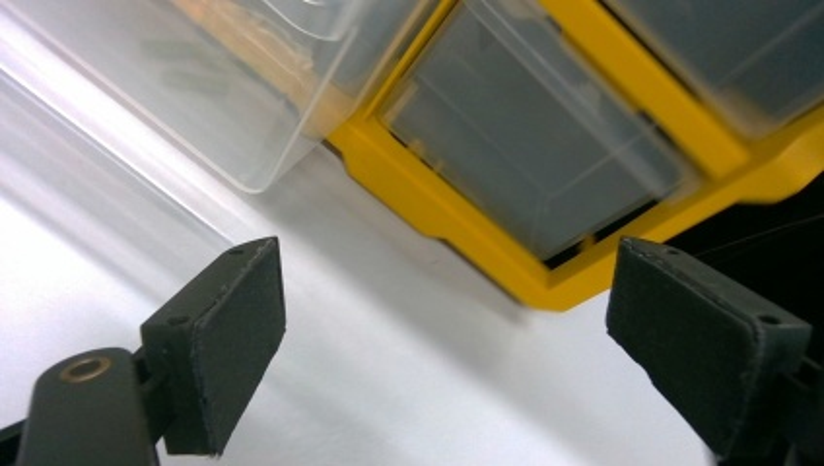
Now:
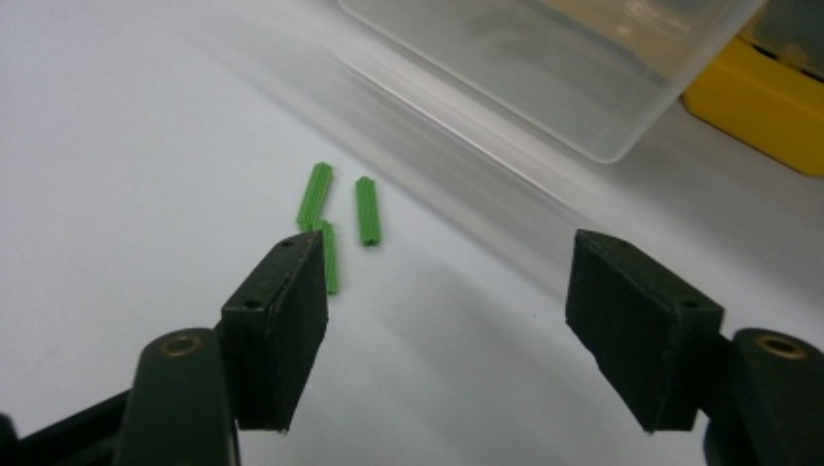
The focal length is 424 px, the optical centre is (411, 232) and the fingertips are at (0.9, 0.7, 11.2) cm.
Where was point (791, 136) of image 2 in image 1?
[413, 204]
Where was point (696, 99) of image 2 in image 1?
[353, 164]
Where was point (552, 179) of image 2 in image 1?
[210, 208]
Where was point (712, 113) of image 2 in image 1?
[362, 176]
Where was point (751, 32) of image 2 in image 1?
[389, 119]
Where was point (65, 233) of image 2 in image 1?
out of view
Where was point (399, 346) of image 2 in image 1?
out of view
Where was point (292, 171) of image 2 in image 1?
out of view
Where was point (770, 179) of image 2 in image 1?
[400, 234]
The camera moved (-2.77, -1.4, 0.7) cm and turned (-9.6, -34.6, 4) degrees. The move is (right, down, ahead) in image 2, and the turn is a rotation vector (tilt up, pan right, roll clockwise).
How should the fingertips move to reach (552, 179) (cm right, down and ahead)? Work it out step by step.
Same point in image 1: (210, 208)
Lens distortion: small
With the camera's turn undone = (210, 208) rotated by (9.6, 34.6, -4) degrees = (476, 143)
Disparity in x = 476 - 552 = -76 px
Pixels from centre = 476 - 411 = 65 px
Depth = (focal length * move right - pixels from centre * move ahead) / disparity = (424 * (-2.77) - 65 * 0.7) / (-76) = (-1174.48 - 45.5) / (-76) = -1219.98 / (-76) = 16.1 cm
Right of the camera = (x - centre x) * depth / focal length = (552 - 411) * 16.1 / 424 = 5.4 cm
Down from the camera = (y - centre y) * depth / focal length = (179 - 232) * 16.1 / 424 = -2.0 cm
From the fingertips = (right, down, depth) - fingertips = (5.4, -2.0, 16.1) - (0.9, 0.7, 11.2) = (4.5, -2.7, 4.9) cm
Would the fingertips close on that exact spot? no
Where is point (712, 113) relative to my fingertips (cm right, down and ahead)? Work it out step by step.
Same point in image 1: (362, 176)
Lens distortion: small
With the camera's turn undone = (362, 176) rotated by (9.6, 34.6, -4) degrees = (633, 81)
Disparity in x = 633 - 712 = -79 px
Pixels from centre = 633 - 411 = 222 px
Depth = (focal length * move right - pixels from centre * move ahead) / disparity = (424 * (-2.77) - 222 * 0.7) / (-79) = (-1174.48 - 155.4) / (-79) = -1329.88 / (-79) = 16.8 cm
Right of the camera ~ 12.1 cm
Down from the camera ~ -4.8 cm
From the fingertips = (right, down, depth) - fingertips = (12.1, -4.8, 16.8) - (0.9, 0.7, 11.2) = (11.2, -5.5, 5.6) cm
Would the fingertips close on that exact spot? no
